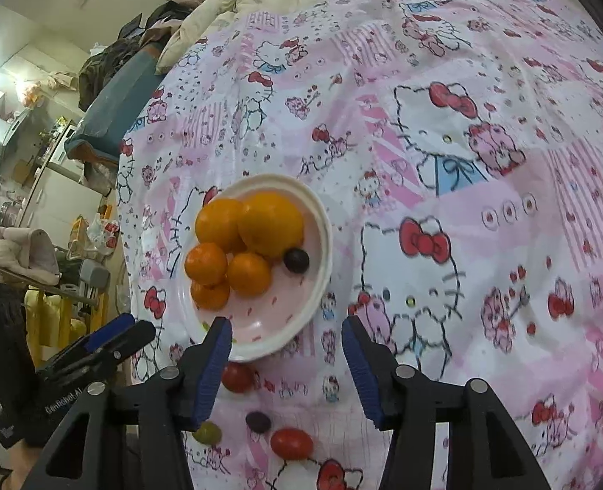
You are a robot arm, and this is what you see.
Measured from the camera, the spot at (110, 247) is 160.3 centimeters away.
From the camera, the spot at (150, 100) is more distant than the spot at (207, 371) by 34.9 centimeters.
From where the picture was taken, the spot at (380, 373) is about 7.8 centimeters away.
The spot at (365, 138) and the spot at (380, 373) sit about 22.9 centimeters from each other.
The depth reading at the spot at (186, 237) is 33.4 centimeters.
